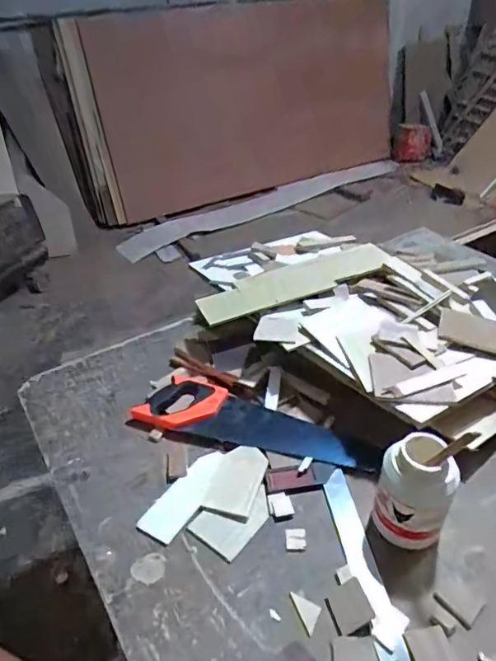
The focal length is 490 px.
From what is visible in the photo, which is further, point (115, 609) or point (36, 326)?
point (36, 326)

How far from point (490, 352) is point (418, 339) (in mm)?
147

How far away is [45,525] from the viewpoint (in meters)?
1.573

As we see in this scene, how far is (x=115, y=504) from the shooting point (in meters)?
0.762

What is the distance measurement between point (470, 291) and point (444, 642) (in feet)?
2.106

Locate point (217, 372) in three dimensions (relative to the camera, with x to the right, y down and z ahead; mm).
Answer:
(-60, 80, 952)

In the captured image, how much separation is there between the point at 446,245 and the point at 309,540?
36.65 inches

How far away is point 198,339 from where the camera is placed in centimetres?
102.0

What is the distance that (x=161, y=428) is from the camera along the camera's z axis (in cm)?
86.1

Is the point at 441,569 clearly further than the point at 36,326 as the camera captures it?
No

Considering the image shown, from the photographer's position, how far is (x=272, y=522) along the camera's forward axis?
0.728 metres

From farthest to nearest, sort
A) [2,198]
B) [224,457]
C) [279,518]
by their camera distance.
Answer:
[2,198]
[224,457]
[279,518]

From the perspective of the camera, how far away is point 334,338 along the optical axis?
0.887 metres

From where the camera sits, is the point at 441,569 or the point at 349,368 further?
the point at 349,368

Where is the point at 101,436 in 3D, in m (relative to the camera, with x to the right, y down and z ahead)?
(-0.258, 0.187, 0.871)

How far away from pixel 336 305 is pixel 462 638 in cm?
57.0

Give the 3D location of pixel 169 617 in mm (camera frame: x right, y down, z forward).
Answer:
(-100, 365, 627)

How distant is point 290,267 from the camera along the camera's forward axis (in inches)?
43.64

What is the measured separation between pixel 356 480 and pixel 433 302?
1.245 feet

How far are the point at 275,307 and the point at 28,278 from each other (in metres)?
2.006

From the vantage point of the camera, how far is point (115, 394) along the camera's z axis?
957 millimetres

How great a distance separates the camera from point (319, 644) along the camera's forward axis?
0.593m

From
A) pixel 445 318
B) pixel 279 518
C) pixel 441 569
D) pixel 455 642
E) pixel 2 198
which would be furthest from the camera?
pixel 2 198
